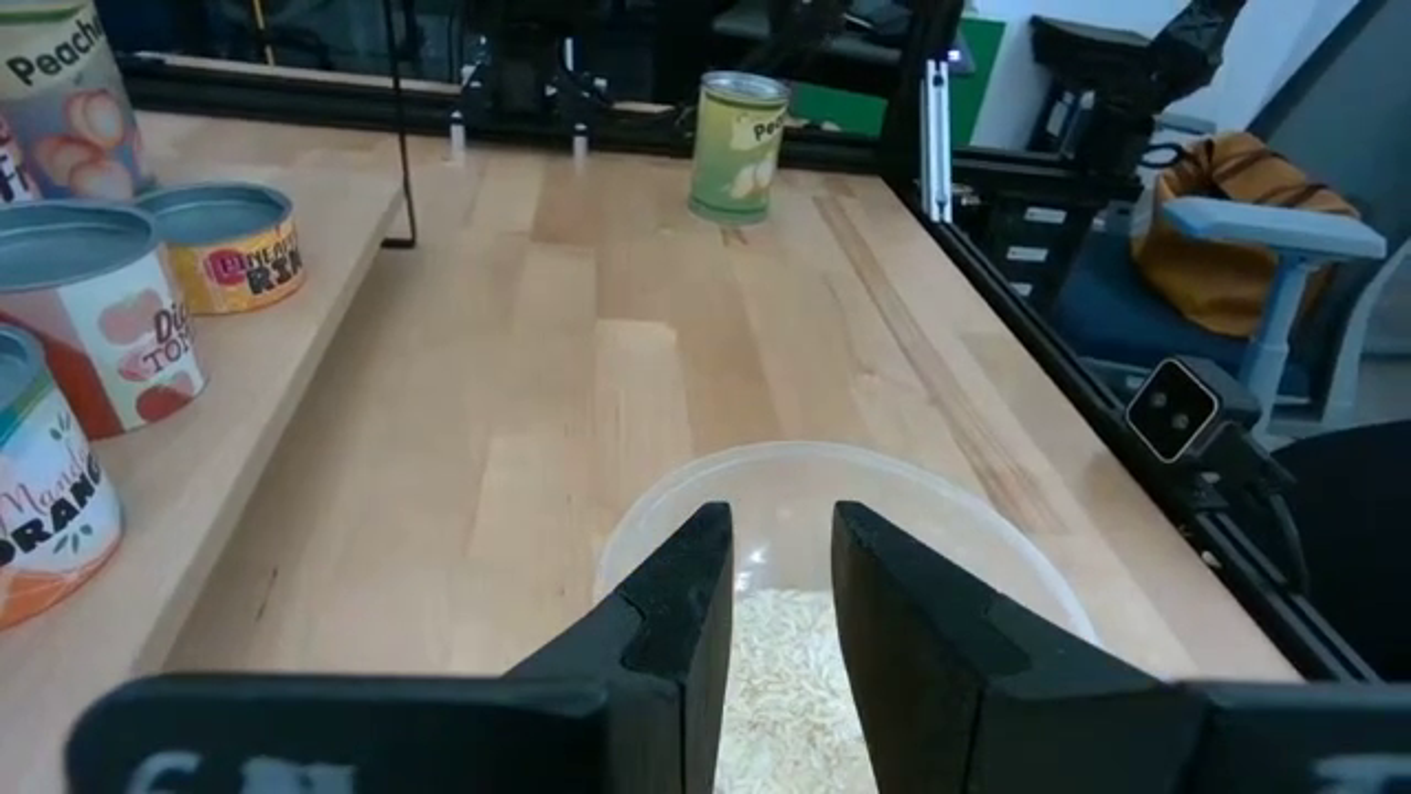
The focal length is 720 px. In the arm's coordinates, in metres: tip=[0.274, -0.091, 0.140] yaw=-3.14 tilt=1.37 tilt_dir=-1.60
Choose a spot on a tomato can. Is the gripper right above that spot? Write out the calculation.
Tomato can: at (91, 290)
Where the gripper would land: below the image
Offset right in the image ≈ -0.194 m
Offset up in the image ≈ 0.113 m
Image right, in the arm's axes = (cos(yaw), sin(yaw)) = (cos(-3.14), sin(-3.14)) = (-1.000, -0.002)
Image up, in the arm's axes = (-sin(yaw), cos(yaw)) = (0.002, -1.000)
Move = offset right × image right + offset up × image up = -0.194 × (-1.000, -0.002) + 0.113 × (0.002, -1.000) = (0.194, -0.113) m
Target = tip + move = (0.274, -0.091) + (0.194, -0.113) = (0.468, -0.204) m
Length of the move = √(0.194² + (-0.113)²) = 0.225 m
Lined up (within 0.02 m)? 0.225 ≥ 0.02, so no
